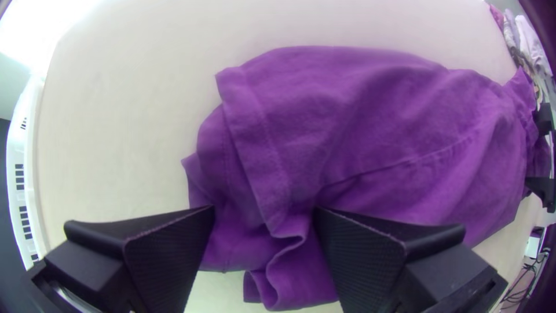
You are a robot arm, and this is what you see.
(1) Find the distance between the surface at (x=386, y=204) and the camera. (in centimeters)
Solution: Its depth is about 9.6 cm.
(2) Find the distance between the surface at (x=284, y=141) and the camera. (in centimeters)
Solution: Its depth is about 8.8 cm.
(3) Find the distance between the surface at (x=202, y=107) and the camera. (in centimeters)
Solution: Its depth is about 10.7 cm.
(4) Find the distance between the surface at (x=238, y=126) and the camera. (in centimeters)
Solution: Its depth is about 8.8 cm.
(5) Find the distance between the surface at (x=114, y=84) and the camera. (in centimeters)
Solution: Its depth is about 10.9 cm.
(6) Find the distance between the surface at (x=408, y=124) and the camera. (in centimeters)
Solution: Its depth is about 9.4 cm.
